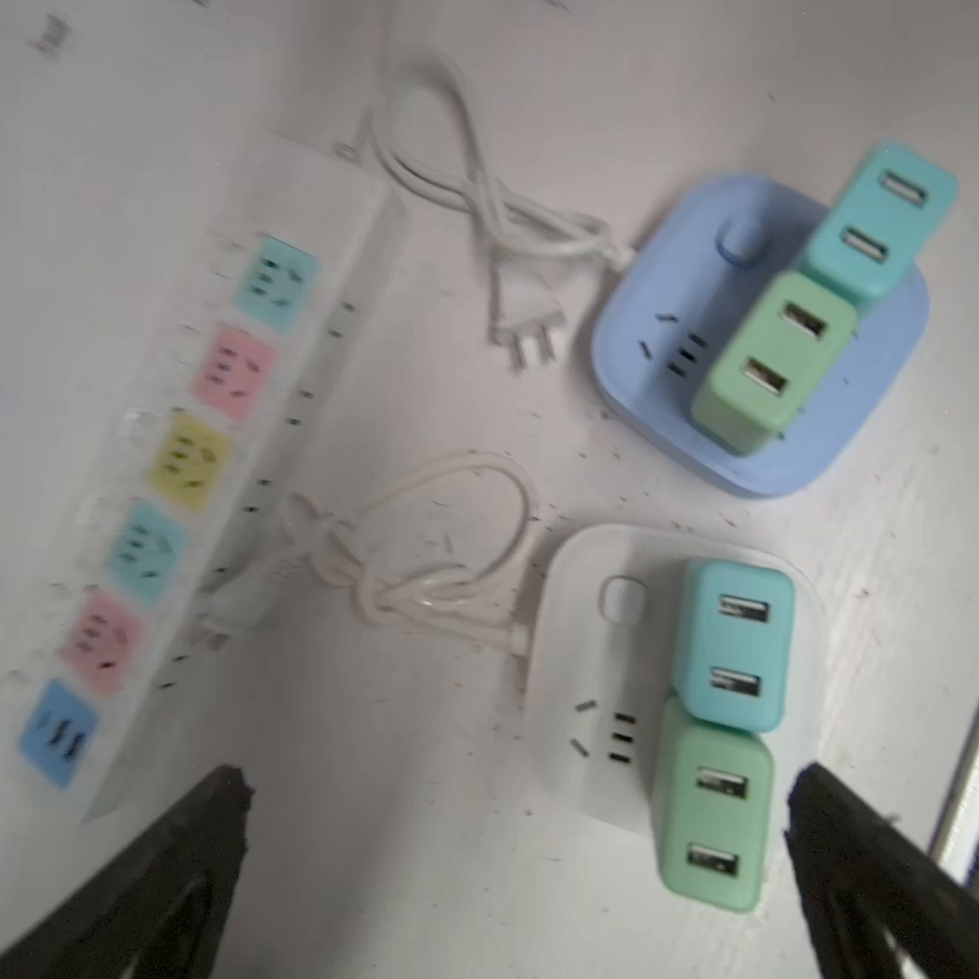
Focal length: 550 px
If you removed whichever of the teal plug @ (733,644) or the strip @ (174,475) is further left in the image, which would remain?
Answer:
the teal plug
When painting this scene from back to front, would the green plug @ (711,814) be painted after the strip @ (174,475)?
Answer:
yes
For a person facing the camera, which one is on their left, the strip @ (174,475) or the blue socket @ (676,281)?
Answer:
the blue socket
If the teal plug @ (733,644) tows the white socket @ (573,662) behind it, which way is the pair heading in the image, right or left?
Answer:
right
Suppose the wrist-camera picture is spun 180 degrees. Of the teal plug @ (733,644) or the green plug @ (711,814), which ends up closer to the image's top?
Answer:
the green plug
